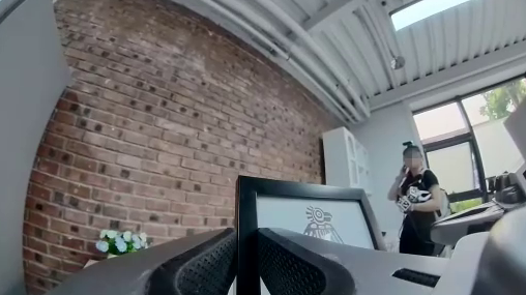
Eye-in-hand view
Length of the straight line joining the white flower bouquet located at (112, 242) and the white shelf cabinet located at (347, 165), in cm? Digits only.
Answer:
175.3
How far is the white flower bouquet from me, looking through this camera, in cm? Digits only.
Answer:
42.5
